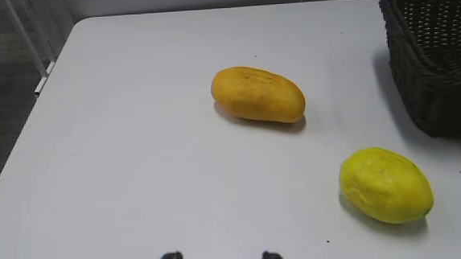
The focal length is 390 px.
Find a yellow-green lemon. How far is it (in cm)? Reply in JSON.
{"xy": [386, 185], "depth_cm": 32.5}
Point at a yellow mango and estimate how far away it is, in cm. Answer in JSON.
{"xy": [258, 95], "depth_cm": 41.6}
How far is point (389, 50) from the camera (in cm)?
46.4
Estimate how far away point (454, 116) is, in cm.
38.6
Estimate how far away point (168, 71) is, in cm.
52.1
